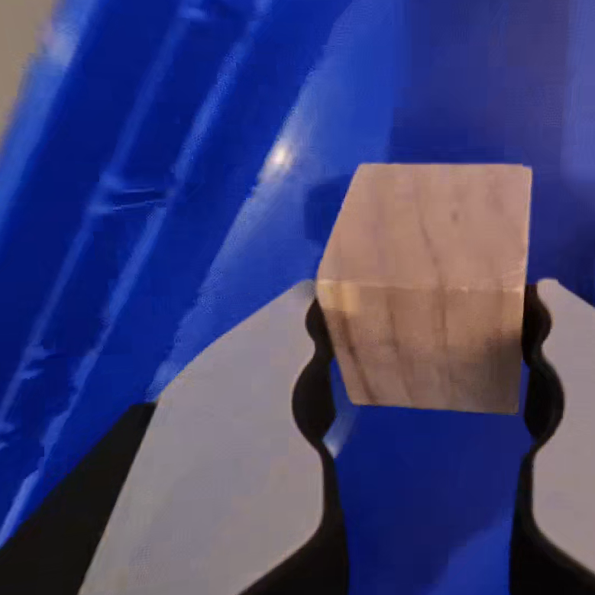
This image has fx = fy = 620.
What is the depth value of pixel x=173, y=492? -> around 0.083 metres
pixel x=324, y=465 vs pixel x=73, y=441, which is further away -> pixel x=73, y=441
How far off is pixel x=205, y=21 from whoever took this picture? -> around 0.140 metres
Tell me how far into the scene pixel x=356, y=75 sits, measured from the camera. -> around 0.200 metres
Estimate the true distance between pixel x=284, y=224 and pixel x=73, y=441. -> around 0.097 metres
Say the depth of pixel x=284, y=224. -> around 0.218 metres
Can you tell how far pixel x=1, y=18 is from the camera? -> around 0.229 metres
